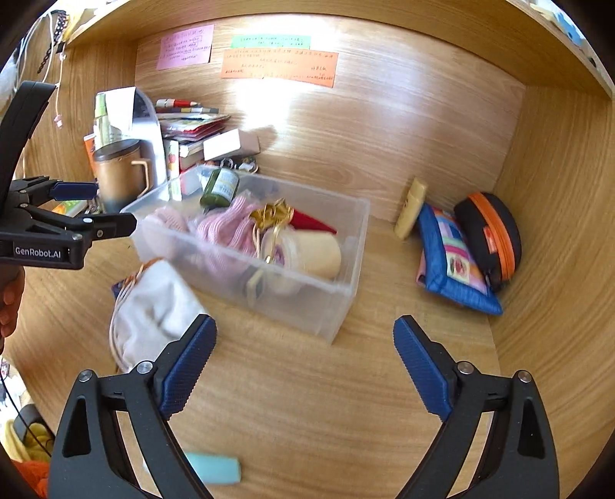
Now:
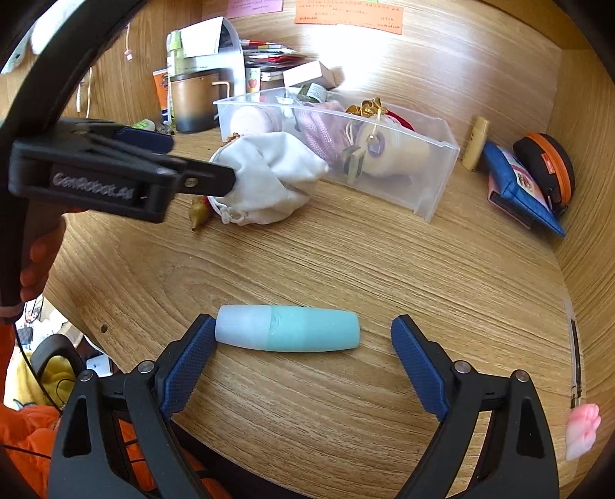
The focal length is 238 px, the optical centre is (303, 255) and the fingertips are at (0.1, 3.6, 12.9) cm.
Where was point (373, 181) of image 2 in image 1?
[275, 300]
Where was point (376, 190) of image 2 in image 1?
[277, 311]
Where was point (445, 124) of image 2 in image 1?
[366, 208]
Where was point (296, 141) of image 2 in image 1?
[184, 290]
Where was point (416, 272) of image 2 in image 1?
[303, 410]
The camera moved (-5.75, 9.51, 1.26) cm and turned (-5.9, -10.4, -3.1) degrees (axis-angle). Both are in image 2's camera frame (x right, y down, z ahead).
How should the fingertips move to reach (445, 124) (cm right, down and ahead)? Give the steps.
Match in image 1: (366, 208)
Lens distortion: too large to triangulate
Depth by eye ≈ 21.4 cm
Right of the camera ≈ 16.9 cm
Down from the camera ≈ -15.6 cm
From the fingertips = (right, down, depth) - fingertips = (16.9, -15.6, 21.4) - (0.1, 3.6, 12.9) = (16.8, -19.2, 8.5) cm
Would the fingertips close on that exact spot? no
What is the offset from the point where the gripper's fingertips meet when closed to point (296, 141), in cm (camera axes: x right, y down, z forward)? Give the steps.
Match in image 1: (184, 290)
Lens distortion: too large to triangulate
Depth by eye ≈ 17.0 cm
Right of the camera ≈ -0.5 cm
Down from the camera ≈ -8.8 cm
From the fingertips = (right, down, depth) - fingertips = (-0.5, -8.8, 17.0) - (0.1, 3.6, 12.9) = (-0.6, -12.4, 4.1) cm
Would the fingertips close on that exact spot? no
